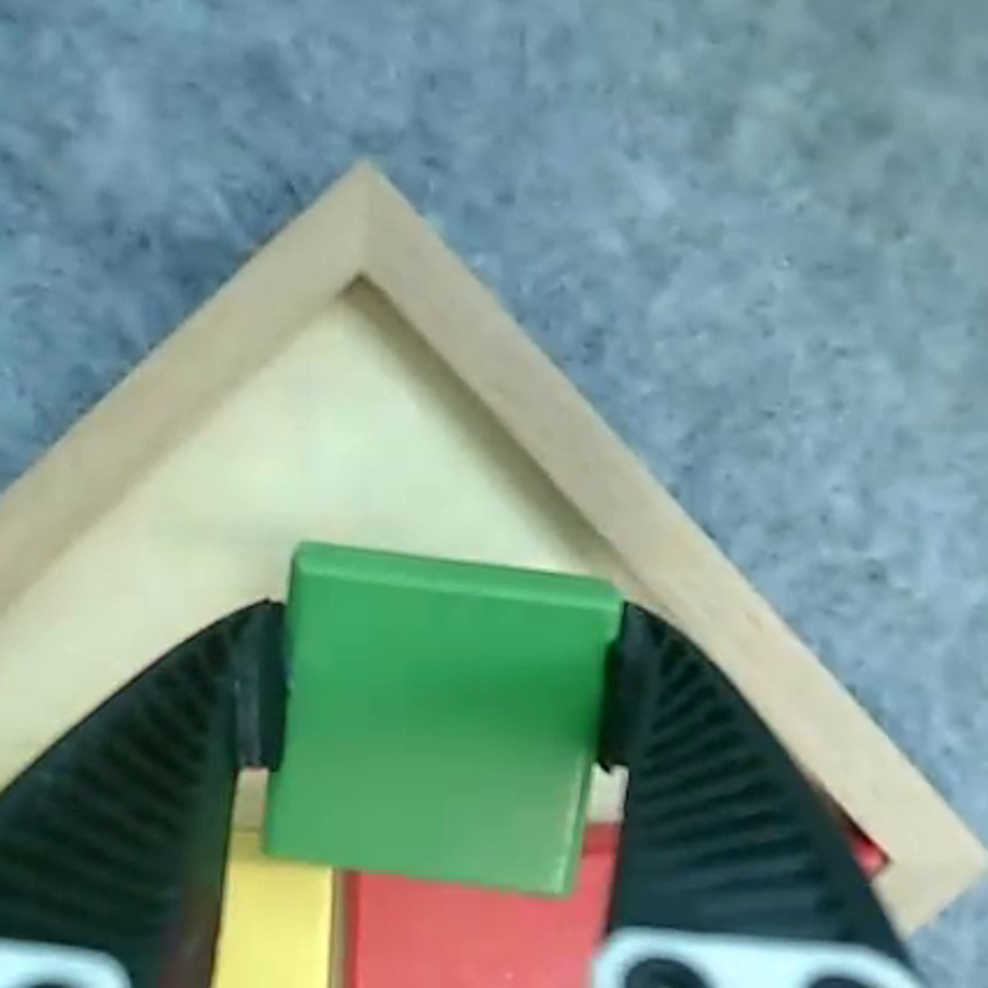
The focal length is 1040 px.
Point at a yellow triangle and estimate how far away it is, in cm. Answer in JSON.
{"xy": [279, 940], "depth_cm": 13.3}
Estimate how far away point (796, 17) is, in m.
0.137
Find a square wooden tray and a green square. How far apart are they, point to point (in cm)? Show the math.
Square wooden tray: pixel (534, 388), depth ≈ 13.1 cm
Green square: pixel (434, 731), depth ≈ 11.7 cm
Gap across the image ≈ 4.1 cm
Depth gap = 13.1 − 11.7 = 1.4 cm
Distance = √(gap across the image² + depth gap²) = √(4.1² + 1.4²) = 4.3 cm
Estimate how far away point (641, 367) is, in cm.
14.0
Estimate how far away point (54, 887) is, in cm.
8.1
